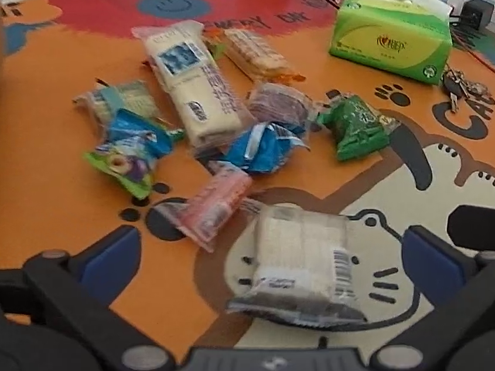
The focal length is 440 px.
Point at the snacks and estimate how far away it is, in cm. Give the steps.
Position in the image: (214, 110)
Opposite edges: (167, 96), (219, 70)
Span in the image = √((219 - 167)² + (96 - 70)²) = 58 px
True span ≈ 4.4 cm
Depth = focal length × true span / span in the image = 440 × 4.4 / 58 = 33.4 cm
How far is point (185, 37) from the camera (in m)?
0.351
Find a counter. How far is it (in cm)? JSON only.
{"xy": [471, 180], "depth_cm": 35.3}
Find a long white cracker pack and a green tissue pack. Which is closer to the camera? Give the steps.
Long white cracker pack: at (193, 81), depth ≈ 32.3 cm
Green tissue pack: at (389, 34), depth ≈ 45.6 cm
Comparison: 32.3 < 45.6
Answer: long white cracker pack
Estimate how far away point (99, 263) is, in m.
0.110
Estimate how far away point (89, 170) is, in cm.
27.7
